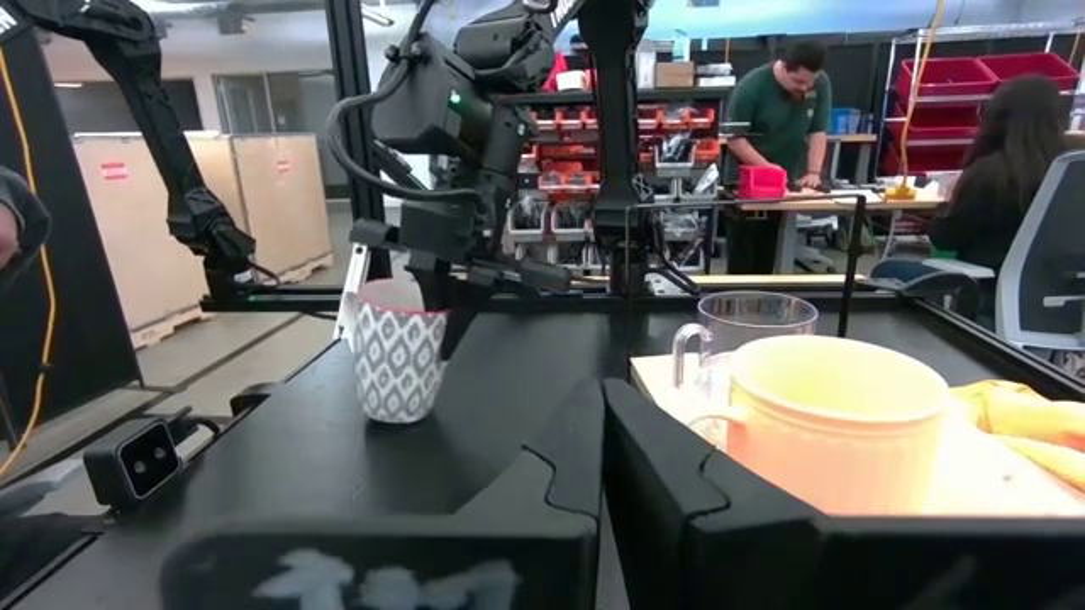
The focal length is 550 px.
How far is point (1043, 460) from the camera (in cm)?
31.5
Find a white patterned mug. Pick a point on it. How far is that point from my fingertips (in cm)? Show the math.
Where the fingertips would meet: at (599, 403), depth ~ 10.9 cm
White patterned mug: at (399, 353), depth ~ 43.4 cm
Ahead = object depth - fingertip depth = 43.4 - 10.9 = 32.5 cm
Right of the fingertips ~ -12.7 cm
Down from the fingertips ~ 1.5 cm
Straight-line distance = sqrt(ahead**2 + right**2 + down**2) = sqrt(32.5**2 + (-12.7)**2 + 1.5**2) = 34.9 cm
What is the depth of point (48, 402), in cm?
243.2
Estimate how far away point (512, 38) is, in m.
0.413
